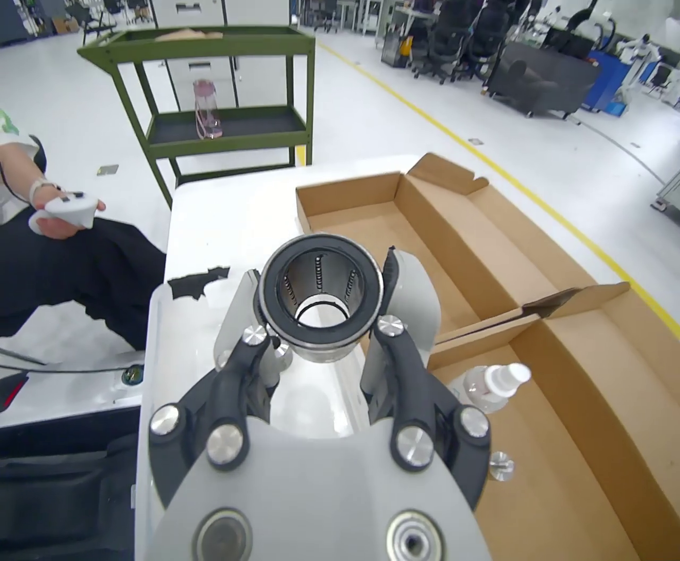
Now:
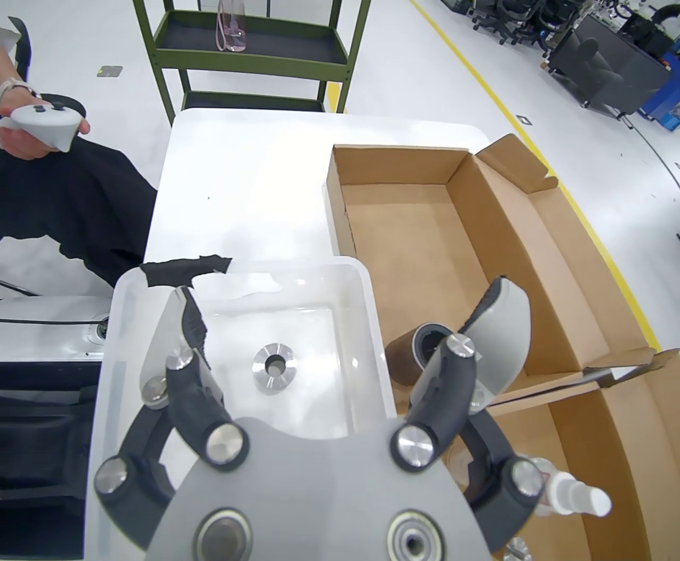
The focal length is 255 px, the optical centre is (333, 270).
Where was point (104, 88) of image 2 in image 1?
[105, 184]
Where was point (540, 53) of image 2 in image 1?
[479, 84]
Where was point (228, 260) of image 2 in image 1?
[227, 269]
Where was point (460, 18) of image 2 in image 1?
[401, 72]
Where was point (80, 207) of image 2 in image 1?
[105, 270]
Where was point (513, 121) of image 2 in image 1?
[465, 144]
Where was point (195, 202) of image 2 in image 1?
[198, 249]
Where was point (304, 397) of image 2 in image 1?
[301, 376]
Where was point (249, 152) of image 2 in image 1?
[235, 207]
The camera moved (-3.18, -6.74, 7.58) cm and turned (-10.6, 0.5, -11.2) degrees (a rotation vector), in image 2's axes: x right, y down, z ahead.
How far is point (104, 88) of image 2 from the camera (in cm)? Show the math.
Same point in image 1: (105, 184)
Lens distortion: too large to triangulate
Estimated depth: about 123.2 cm
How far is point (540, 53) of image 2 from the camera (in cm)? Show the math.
Same point in image 1: (479, 84)
Lens distortion: too large to triangulate
Estimated depth: about 280.8 cm
